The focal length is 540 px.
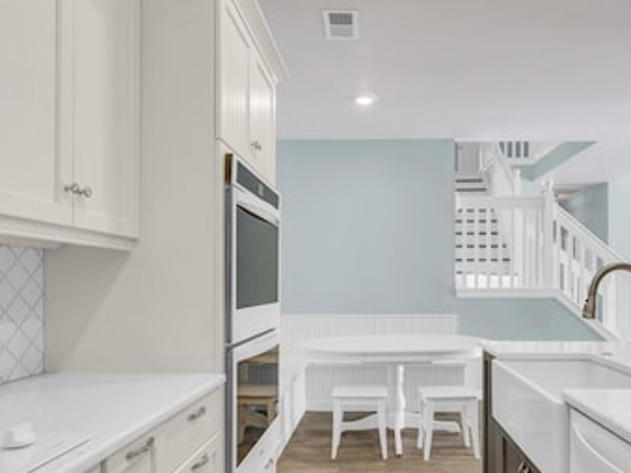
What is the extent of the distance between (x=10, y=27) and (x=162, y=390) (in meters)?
1.02

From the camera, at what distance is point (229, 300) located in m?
1.91

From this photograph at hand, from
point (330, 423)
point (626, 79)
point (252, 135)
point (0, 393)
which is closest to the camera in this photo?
point (0, 393)

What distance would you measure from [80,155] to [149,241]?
42 cm

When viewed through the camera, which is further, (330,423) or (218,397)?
(330,423)

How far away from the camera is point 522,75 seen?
140 inches

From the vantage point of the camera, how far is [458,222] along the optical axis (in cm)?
561

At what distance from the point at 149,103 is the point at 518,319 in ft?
13.8

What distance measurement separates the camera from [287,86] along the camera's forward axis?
154 inches

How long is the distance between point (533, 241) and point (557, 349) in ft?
10.4

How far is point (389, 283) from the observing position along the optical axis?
510 centimetres

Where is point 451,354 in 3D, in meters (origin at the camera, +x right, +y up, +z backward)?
(0.88, -0.76, -3.32)

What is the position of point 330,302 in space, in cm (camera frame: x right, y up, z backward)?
(16, -65, -514)

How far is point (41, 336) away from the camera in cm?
197

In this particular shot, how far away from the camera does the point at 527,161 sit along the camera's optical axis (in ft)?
24.5

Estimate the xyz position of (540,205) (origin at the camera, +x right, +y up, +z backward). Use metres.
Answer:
(2.29, 0.30, -5.25)

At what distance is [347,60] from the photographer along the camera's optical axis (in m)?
3.42

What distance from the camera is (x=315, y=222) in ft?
17.1

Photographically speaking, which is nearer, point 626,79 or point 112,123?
point 112,123

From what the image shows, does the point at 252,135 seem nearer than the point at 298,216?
Yes

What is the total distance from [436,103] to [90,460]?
369 cm

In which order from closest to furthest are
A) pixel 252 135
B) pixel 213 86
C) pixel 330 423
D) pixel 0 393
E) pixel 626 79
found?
pixel 0 393
pixel 213 86
pixel 252 135
pixel 626 79
pixel 330 423

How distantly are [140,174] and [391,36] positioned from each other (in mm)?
1773
